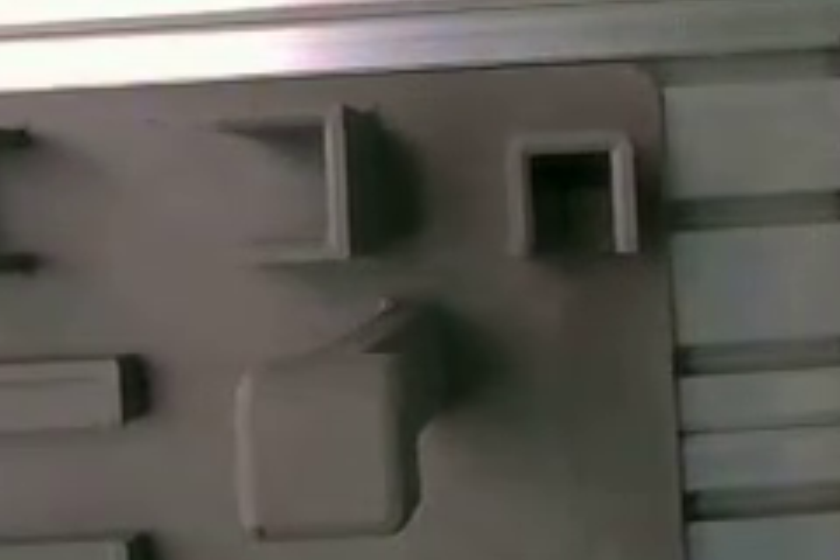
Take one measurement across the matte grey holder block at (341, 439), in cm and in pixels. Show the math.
Actual size ~ 3.3 cm
Edges: (341, 341), (341, 537)
Size in the image = 537 - 341 = 196 px
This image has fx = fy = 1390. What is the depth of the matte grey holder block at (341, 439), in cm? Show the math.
Distance from the camera = focal length * actual size / size in the image = 1390 * 3.3 / 196 = 23.4 cm
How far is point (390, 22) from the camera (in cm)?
38.0
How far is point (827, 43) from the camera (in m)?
0.382
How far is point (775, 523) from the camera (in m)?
0.378
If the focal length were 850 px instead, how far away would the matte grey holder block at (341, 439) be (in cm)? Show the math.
Distance from the camera = focal length * actual size / size in the image = 850 * 3.3 / 196 = 14.3 cm
